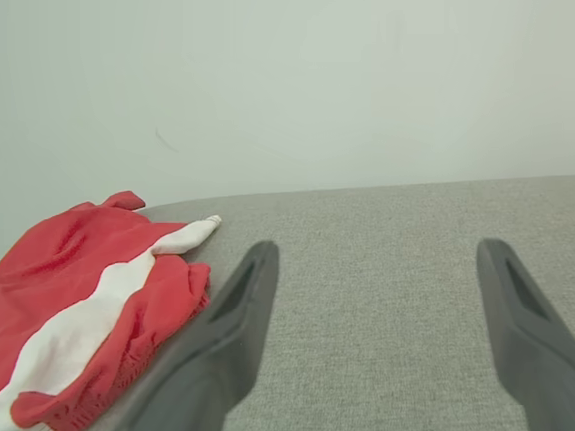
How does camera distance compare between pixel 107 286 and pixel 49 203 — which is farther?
pixel 49 203

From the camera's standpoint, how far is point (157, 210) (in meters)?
0.558

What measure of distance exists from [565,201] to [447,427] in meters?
0.254

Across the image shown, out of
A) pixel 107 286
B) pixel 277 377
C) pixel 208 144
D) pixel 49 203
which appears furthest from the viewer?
pixel 49 203

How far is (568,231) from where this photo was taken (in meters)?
0.337

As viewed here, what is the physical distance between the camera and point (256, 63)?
0.628m

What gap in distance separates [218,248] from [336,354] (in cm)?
17.5

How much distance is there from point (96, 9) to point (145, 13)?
0.060m

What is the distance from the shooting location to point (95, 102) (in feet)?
2.265

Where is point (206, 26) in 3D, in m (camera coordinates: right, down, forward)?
(-0.093, -0.226, 0.624)

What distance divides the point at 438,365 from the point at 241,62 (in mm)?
485

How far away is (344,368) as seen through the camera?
264 mm

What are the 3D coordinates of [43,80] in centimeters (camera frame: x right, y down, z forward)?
(-30.7, -17.2, 69.2)

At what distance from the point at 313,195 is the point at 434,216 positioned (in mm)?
134

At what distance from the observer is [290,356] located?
0.282 m

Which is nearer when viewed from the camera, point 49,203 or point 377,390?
point 377,390

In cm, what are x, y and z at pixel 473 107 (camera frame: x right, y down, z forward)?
(23.4, -13.7, 59.6)

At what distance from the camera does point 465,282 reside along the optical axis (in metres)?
0.304

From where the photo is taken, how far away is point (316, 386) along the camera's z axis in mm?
258

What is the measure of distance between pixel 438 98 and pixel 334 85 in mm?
131

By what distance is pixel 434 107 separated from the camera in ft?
1.986

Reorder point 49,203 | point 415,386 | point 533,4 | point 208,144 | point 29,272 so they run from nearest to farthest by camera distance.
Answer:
point 415,386 < point 29,272 < point 533,4 < point 208,144 < point 49,203
